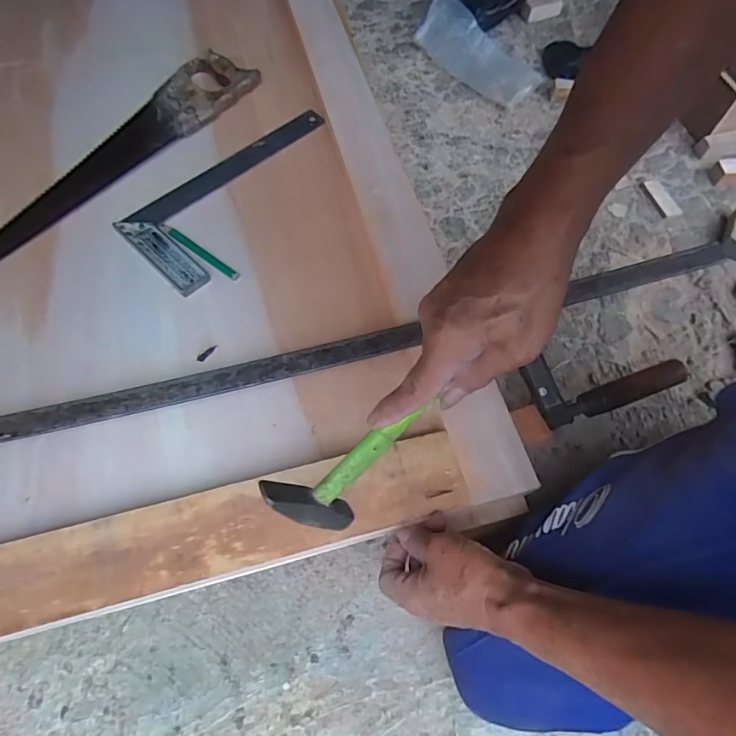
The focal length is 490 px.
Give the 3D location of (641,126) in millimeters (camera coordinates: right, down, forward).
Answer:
(152, -134, 274)

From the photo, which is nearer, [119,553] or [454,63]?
[119,553]

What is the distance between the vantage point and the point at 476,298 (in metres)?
0.286

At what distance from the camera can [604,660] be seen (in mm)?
271

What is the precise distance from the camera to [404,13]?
3.389 ft

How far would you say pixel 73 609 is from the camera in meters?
0.421

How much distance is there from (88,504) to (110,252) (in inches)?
12.34

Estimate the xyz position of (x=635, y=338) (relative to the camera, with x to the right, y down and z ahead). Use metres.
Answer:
(0.378, -0.042, 0.698)

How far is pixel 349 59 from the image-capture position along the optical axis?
80.0 cm

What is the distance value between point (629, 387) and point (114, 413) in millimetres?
537

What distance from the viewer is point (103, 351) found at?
574mm

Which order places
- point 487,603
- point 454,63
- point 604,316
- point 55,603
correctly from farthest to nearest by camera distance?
1. point 454,63
2. point 604,316
3. point 55,603
4. point 487,603

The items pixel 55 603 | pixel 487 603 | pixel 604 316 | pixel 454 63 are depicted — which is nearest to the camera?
pixel 487 603

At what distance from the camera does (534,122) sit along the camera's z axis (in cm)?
89.4

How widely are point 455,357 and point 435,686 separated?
0.368m

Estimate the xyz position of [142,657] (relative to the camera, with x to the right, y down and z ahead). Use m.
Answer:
(-0.223, 0.287, 0.488)

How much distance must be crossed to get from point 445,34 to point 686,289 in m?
0.646

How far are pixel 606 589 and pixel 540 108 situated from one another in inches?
33.83

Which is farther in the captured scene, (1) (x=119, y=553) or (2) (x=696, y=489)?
(1) (x=119, y=553)

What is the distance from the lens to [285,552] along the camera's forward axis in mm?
448

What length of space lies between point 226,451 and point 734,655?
1.438 ft

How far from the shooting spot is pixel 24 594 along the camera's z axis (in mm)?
423

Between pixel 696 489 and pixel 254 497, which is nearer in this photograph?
pixel 696 489
